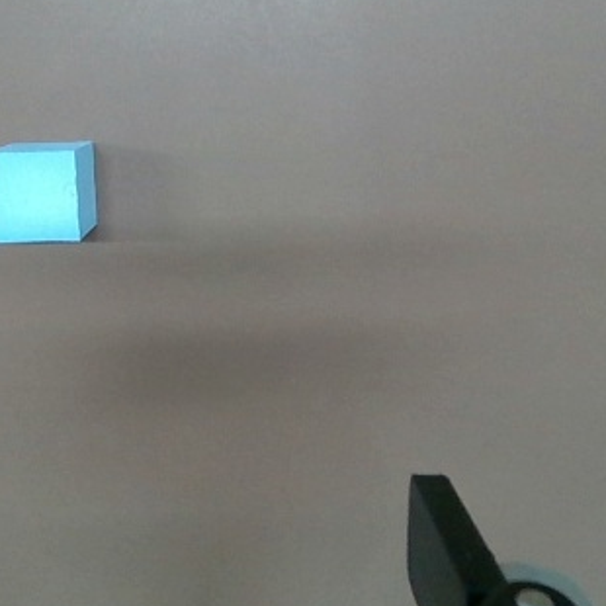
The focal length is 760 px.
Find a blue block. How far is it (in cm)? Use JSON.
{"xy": [42, 182], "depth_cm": 49.3}
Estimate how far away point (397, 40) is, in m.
0.528
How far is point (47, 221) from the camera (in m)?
0.497
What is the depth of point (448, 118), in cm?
53.7
